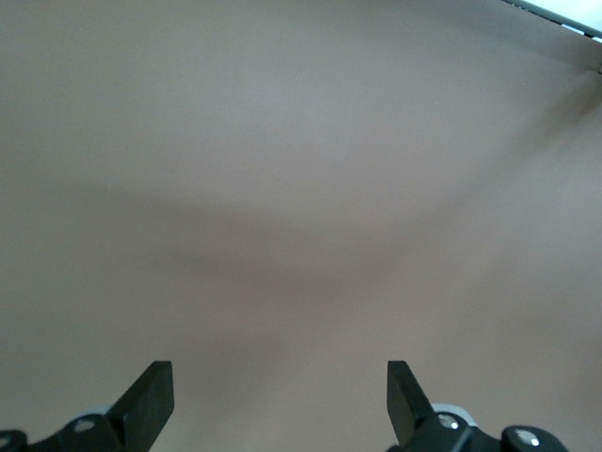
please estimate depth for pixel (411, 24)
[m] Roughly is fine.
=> About 0.54 m.
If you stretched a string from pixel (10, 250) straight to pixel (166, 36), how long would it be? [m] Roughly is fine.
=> About 0.38 m.
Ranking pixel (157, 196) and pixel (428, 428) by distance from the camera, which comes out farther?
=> Pixel (157, 196).
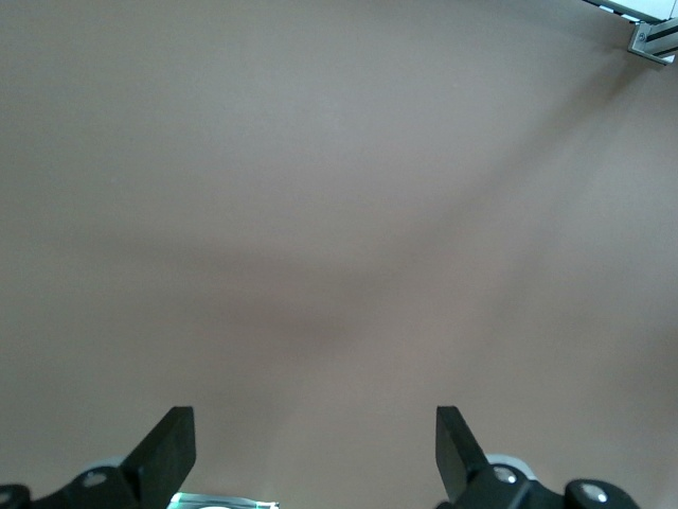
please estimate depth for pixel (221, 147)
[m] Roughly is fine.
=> About 0.58 m.
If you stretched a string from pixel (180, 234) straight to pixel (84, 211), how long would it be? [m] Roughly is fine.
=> About 0.13 m.
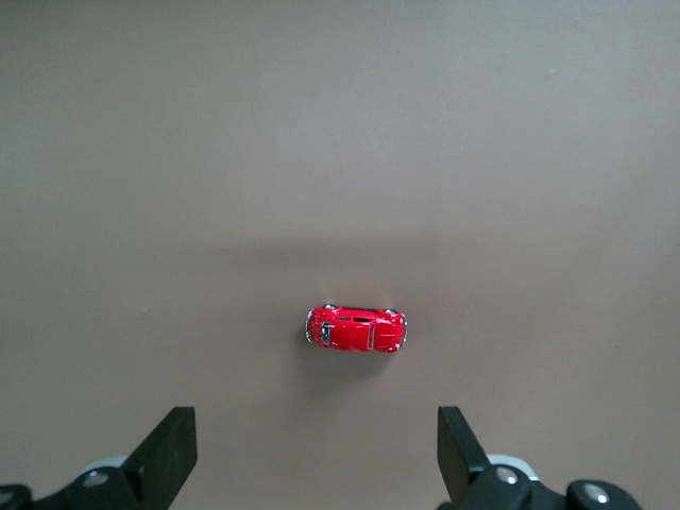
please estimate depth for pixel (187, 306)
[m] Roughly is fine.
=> About 0.47 m.
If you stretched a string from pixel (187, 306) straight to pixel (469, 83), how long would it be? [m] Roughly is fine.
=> About 0.39 m.
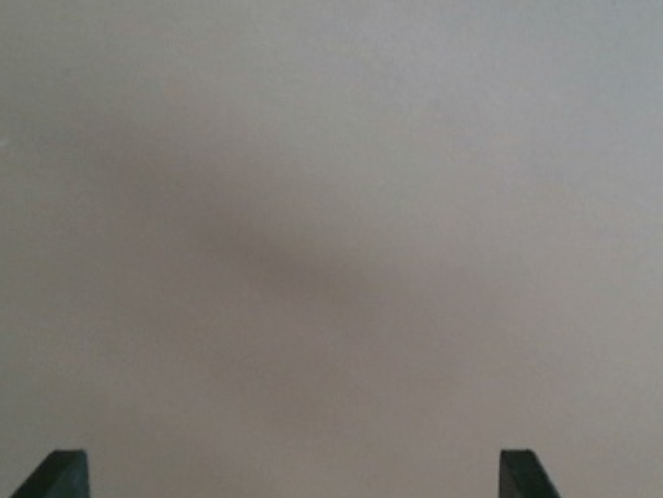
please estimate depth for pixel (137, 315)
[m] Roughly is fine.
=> About 0.46 m.
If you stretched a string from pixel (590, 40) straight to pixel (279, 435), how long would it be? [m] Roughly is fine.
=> About 0.33 m.
